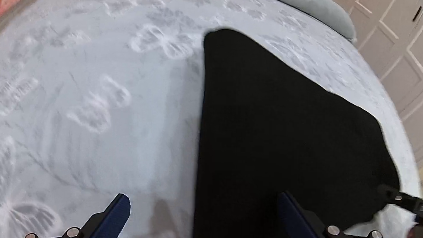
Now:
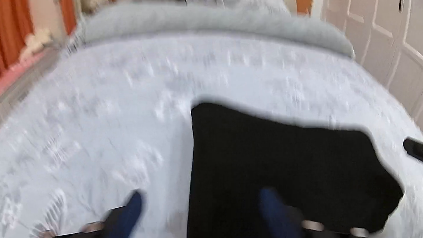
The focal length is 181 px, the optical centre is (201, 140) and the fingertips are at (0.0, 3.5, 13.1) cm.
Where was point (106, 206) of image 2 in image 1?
[56, 157]
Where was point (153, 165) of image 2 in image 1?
[119, 103]
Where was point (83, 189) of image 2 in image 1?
[33, 135]
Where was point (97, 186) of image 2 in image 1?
[48, 130]
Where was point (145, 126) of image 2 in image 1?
[116, 58]
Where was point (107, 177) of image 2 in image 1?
[60, 119]
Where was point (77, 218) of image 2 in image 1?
[24, 172]
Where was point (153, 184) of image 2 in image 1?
[115, 129]
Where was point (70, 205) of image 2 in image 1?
[19, 156]
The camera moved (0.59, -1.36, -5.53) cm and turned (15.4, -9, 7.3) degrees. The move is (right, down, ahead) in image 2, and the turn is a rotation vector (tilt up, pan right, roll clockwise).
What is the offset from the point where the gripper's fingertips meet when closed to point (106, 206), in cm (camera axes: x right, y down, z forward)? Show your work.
Match in image 1: (56, 157)
Lens distortion: too large to triangulate
Depth ≈ 20.4 cm
Right of the camera ≈ -12.6 cm
Down from the camera ≈ 8.8 cm
From the fingertips = (right, down, depth) - fingertips = (-12.6, 8.8, 20.4) - (0.0, 3.5, 13.1) = (-12.6, 5.3, 7.3) cm
Is that point where the fingertips would close? no
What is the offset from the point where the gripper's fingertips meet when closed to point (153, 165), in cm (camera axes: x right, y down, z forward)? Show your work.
Match in image 1: (119, 103)
Lens distortion: small
With the camera's turn undone = (119, 103) rotated by (-15.4, 9, -7.3) degrees = (151, 161)
Disparity in y = 161 - 165 = -4 px, too small to triangulate
Depth ≈ 25.5 cm
Right of the camera ≈ -7.0 cm
Down from the camera ≈ 3.6 cm
From the fingertips = (right, down, depth) - fingertips = (-7.0, 3.6, 25.5) - (0.0, 3.5, 13.1) = (-7.0, 0.1, 12.4) cm
Is that point where the fingertips would close? no
